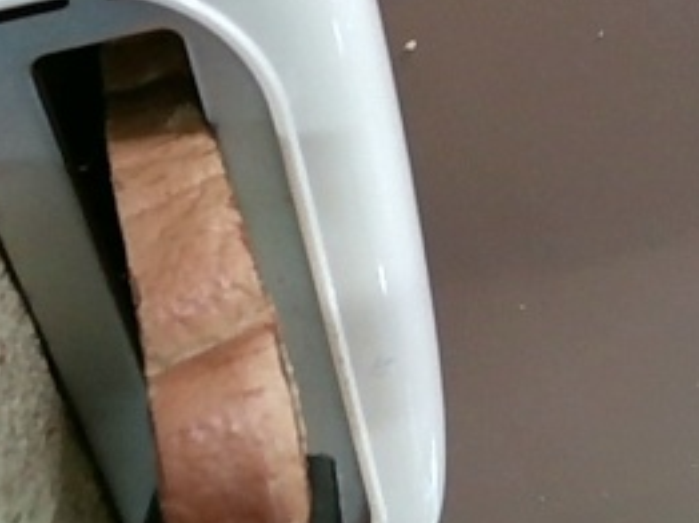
Does the spot at pixel (548, 257) lie beyond 100 cm of the camera?
Answer: Nope
Camera distance of the spot at pixel (110, 497)?
Answer: Roughly 21.9 cm
Checking: how far is the spot at pixel (652, 329) from my camera right now?
Answer: Roughly 43.0 cm
How far does the spot at pixel (654, 68) lie from the point of view of this shot?
Answer: Roughly 35.8 cm
Pick the nearer of the spot at pixel (17, 478) and the spot at pixel (142, 380).
Answer: The spot at pixel (17, 478)
Estimate depth: the spot at pixel (380, 145).
Answer: Roughly 18.1 cm
